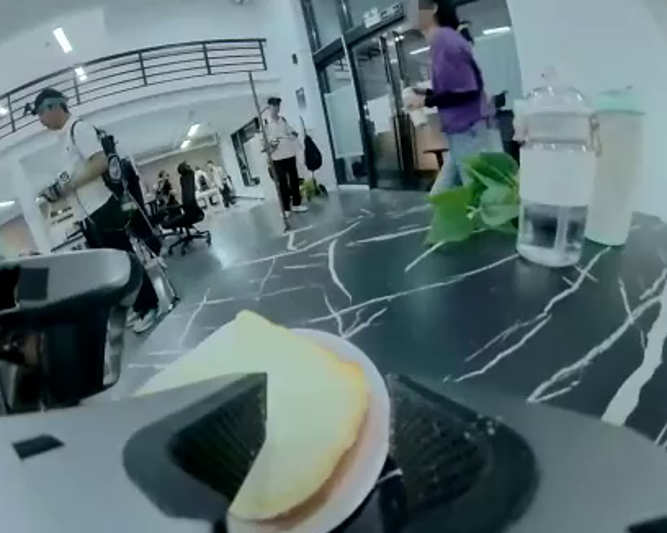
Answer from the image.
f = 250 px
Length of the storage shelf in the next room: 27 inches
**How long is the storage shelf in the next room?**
The storage shelf in the next room is 27 inches long.

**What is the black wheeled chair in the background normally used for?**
It is normally used for sitting on, usually at a desk.

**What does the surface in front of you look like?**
It is a dark, marble-look surface with white veins running across it.

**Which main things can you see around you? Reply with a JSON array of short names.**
["slice of bread", "plate", "clear bottle", "pale tall container", "green leaves", "people", "office chair", "glass doors", "railing"]

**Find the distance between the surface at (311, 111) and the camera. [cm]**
About 392.7 cm

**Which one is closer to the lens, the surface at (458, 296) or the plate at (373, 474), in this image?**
The plate at (373, 474)

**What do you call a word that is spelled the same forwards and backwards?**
A word that reads the same in both directions is called a palindrome.

